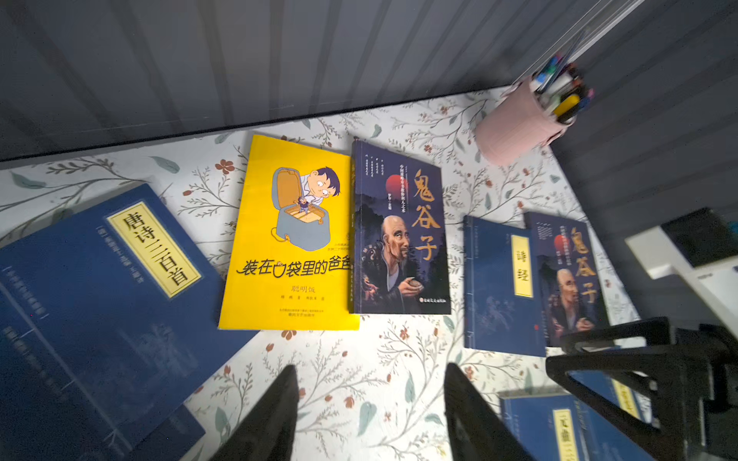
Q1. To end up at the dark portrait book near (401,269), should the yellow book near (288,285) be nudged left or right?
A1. right

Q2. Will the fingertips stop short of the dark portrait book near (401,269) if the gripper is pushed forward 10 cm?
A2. yep

